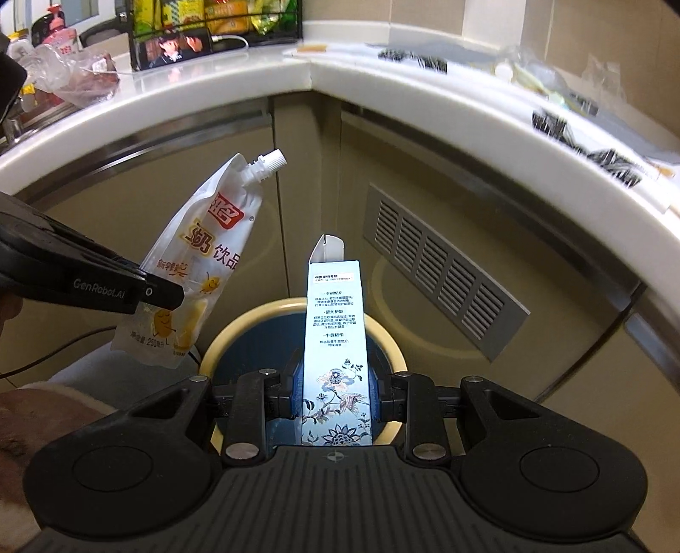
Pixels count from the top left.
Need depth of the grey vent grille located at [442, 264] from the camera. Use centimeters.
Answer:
31.0 cm.
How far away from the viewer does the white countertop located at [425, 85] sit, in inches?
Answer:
8.3 in.
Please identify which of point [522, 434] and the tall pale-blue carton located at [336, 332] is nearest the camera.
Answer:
Point [522, 434].
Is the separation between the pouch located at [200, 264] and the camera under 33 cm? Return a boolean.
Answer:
True
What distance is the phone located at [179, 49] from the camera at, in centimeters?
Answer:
47.5 cm.
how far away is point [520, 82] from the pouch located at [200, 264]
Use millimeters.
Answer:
396 mm.
